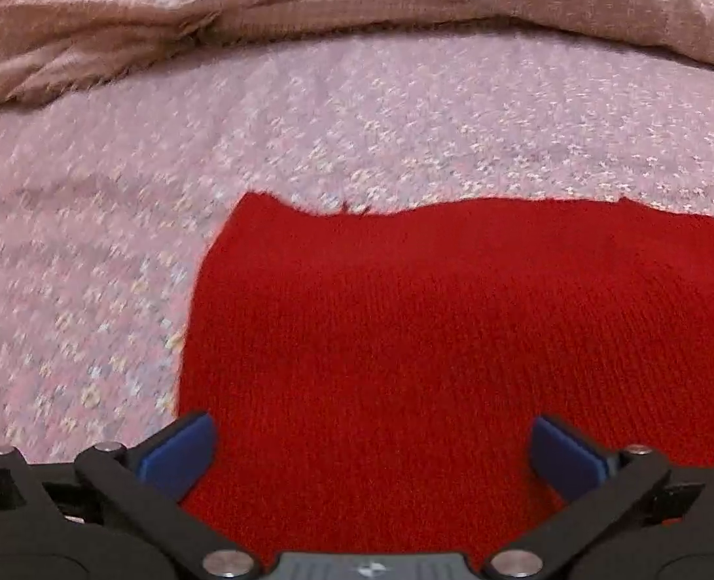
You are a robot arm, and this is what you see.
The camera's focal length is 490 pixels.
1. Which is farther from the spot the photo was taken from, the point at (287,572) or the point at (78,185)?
The point at (78,185).
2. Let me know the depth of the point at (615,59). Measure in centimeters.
45.3 centimeters.
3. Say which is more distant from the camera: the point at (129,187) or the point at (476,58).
The point at (476,58).
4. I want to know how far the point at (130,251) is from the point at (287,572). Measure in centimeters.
24.2 centimeters.
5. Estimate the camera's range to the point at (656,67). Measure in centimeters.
45.1 centimeters.
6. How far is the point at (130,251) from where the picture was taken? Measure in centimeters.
25.9 centimeters.
